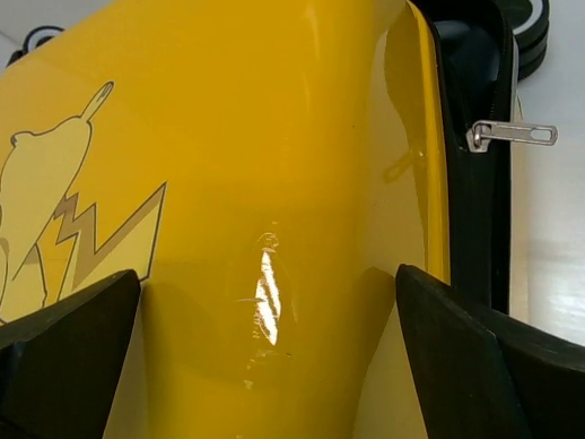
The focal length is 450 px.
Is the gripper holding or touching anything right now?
Its two fingers are at the glossy yellow surface and may be touching it, but it's not clear that they are gripping it.
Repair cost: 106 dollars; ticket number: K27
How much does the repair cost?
The repair costs 106 dollars.
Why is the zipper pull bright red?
It isn't red; it's silver.
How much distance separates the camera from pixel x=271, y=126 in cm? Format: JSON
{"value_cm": 14.5}
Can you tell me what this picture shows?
It shows a close-up of a shiny yellow hard-shell case with a cartoon character on it, a black zippered edge, and two dark gripper fingers in front.
